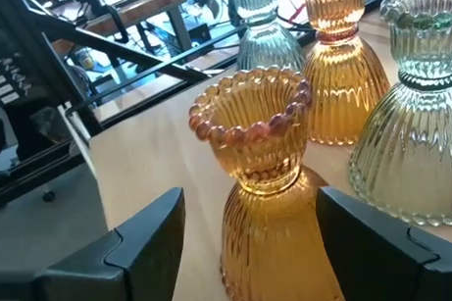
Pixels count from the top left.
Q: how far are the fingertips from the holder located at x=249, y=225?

roughly 13 mm

